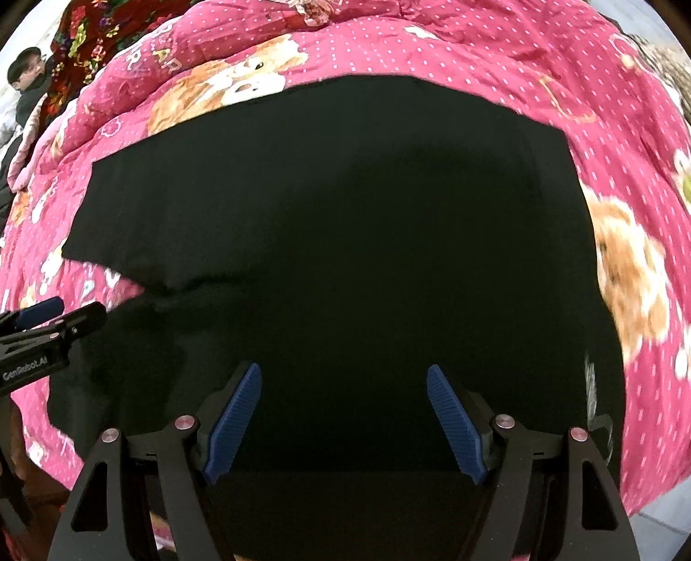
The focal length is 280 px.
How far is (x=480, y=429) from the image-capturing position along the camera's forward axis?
0.068m

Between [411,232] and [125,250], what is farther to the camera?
[125,250]

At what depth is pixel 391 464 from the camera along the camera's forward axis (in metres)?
0.133

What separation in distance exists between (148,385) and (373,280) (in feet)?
0.617

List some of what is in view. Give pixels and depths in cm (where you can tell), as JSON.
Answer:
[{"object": "pants", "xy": [367, 242], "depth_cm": 16.9}, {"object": "quilt", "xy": [572, 74]}]

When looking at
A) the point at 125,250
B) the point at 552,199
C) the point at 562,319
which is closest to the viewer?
the point at 562,319

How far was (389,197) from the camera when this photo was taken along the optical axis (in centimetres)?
17.5

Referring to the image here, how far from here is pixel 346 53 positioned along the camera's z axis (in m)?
0.242

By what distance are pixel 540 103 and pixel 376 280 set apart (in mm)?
270

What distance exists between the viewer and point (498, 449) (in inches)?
2.42

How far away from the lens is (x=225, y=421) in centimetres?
7.3

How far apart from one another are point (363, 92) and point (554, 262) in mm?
198

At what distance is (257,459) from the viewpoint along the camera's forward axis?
5.66 inches

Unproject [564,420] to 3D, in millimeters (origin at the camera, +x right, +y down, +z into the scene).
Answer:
(133, 82, 114)

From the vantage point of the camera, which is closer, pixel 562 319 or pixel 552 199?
pixel 562 319

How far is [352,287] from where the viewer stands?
0.536 ft

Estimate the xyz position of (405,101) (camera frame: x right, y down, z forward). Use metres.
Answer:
(0.049, -0.147, 0.192)

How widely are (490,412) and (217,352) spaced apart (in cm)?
15.7
